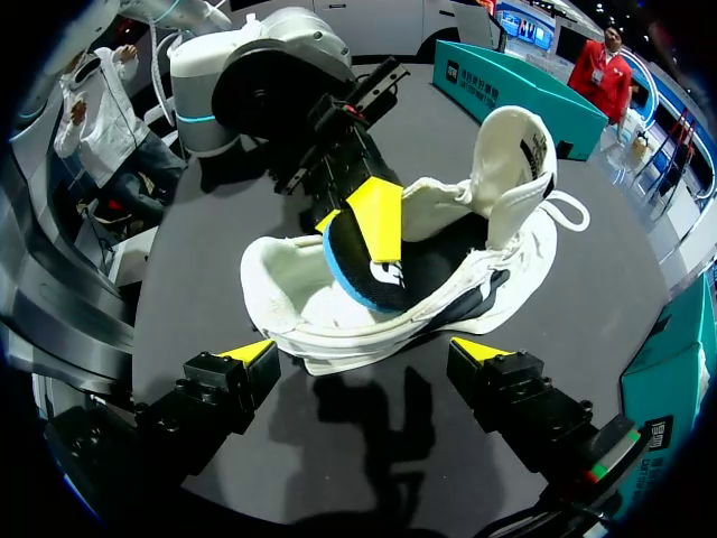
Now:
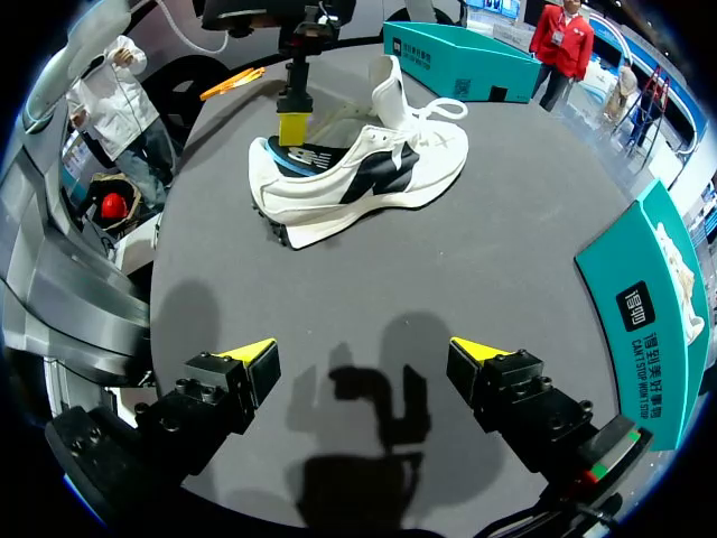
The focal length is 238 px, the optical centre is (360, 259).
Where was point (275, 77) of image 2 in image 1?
hidden
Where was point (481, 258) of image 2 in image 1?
hidden
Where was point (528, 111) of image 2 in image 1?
[587, 172]
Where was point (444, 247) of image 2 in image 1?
hidden
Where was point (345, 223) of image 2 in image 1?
[389, 354]
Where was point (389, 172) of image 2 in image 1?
[472, 306]
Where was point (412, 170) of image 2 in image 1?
[497, 293]
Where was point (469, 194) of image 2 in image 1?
[542, 306]
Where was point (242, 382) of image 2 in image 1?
on the gripper
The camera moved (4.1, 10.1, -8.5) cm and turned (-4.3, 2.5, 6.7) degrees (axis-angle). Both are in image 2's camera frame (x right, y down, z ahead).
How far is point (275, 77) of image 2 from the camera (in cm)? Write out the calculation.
Match in image 1: hidden, so can't triangulate
Depth by eye ~ 56.3 cm
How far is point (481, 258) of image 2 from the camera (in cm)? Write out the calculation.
Match in image 1: hidden, so can't triangulate
Depth by eye ~ 25.1 cm
